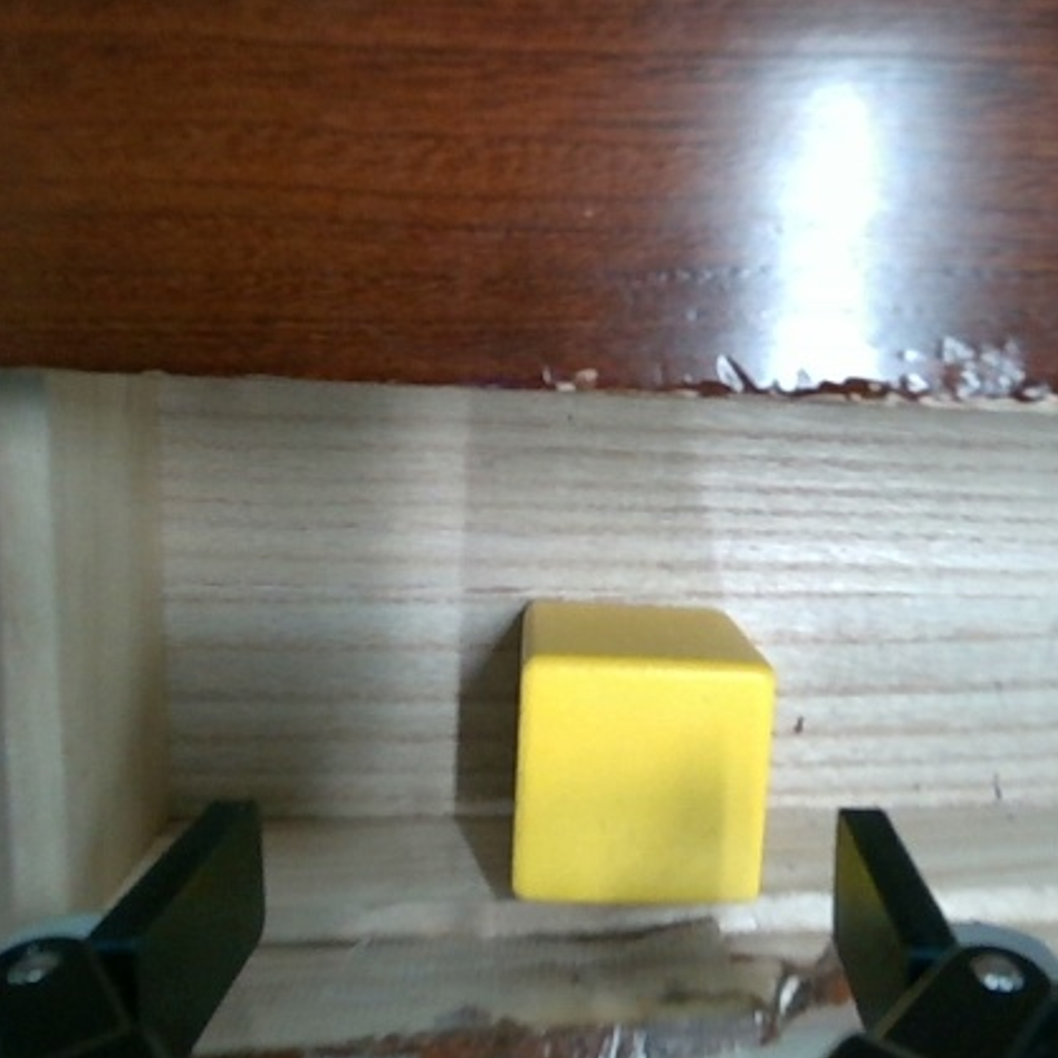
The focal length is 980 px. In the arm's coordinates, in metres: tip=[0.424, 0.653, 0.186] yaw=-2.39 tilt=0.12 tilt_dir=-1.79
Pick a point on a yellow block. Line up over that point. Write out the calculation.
Yellow block: at (647, 700)
Where the gripper would land: (553, 786)
Gap right in the image ≈ 0.018 m
Gap up in the image ≈ 0.016 m
Image right, in the arm's axes = (cos(yaw), sin(yaw)) = (cos(-2.39), sin(-2.39)) = (-0.731, -0.683)
Image up, in the arm's axes = (-sin(yaw), cos(yaw)) = (0.683, -0.731)
Move = gap right * image right + gap up * image up = 0.018 * (-0.731, -0.683) + 0.016 * (0.683, -0.731) = (-0.002, -0.024) m
New position = tip + move = (0.424, 0.653) + (-0.002, -0.024) = (0.422, 0.629) m
Distance to move = sqrt((-0.002)^2 + (-0.024)^2) = 0.024 m
Lined up before moving (within 0.02 m)? 0.024 >= 0.02, so no
